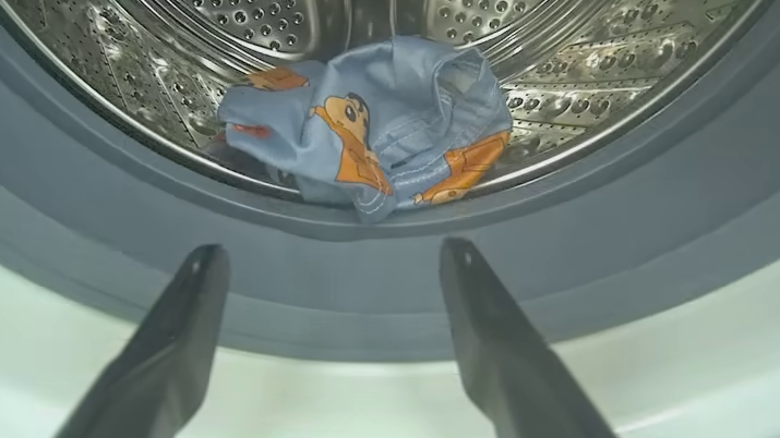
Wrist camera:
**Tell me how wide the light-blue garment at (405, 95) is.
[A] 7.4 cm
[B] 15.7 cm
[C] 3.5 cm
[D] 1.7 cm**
[A] 7.4 cm

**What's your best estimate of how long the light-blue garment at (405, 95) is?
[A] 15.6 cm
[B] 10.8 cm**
[B] 10.8 cm

